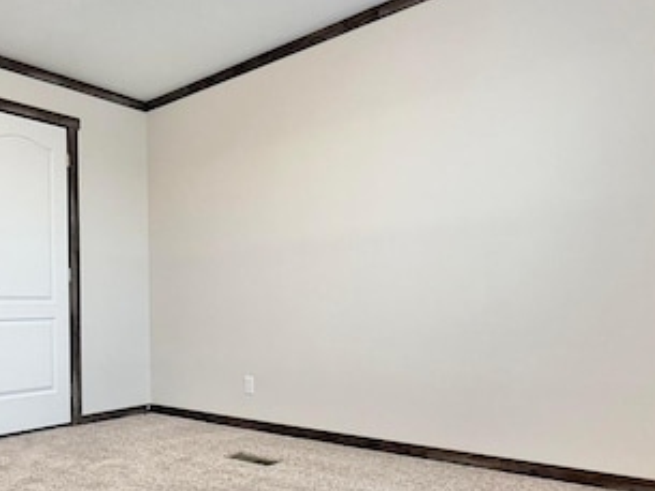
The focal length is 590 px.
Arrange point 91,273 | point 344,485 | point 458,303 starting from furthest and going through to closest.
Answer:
1. point 91,273
2. point 458,303
3. point 344,485

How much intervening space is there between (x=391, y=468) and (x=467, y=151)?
5.40ft

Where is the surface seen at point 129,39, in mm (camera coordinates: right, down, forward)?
(-1248, -1279, 3643)

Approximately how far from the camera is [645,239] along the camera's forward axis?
9.37 feet

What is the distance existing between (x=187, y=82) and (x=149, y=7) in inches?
45.2

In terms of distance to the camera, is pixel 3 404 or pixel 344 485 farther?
pixel 3 404

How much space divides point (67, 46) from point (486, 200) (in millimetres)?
2645

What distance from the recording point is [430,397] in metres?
3.29

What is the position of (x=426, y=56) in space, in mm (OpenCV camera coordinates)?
(466, -981, 3466)

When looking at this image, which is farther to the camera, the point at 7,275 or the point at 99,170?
the point at 99,170

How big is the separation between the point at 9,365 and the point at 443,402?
2641mm

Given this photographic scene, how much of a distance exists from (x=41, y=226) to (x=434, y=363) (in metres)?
2.66

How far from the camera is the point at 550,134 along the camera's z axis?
3.10 meters

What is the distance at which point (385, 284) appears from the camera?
349 centimetres

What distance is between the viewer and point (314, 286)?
12.3ft

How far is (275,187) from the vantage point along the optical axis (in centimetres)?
397

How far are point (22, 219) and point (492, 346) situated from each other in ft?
9.65

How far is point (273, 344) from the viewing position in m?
3.88

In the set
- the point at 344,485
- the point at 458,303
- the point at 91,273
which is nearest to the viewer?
the point at 344,485

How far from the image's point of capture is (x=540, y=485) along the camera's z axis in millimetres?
2837

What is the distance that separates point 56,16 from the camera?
325 cm

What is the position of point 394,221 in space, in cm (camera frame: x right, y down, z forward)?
(32, -11, 350)

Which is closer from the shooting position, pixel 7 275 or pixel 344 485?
pixel 344 485
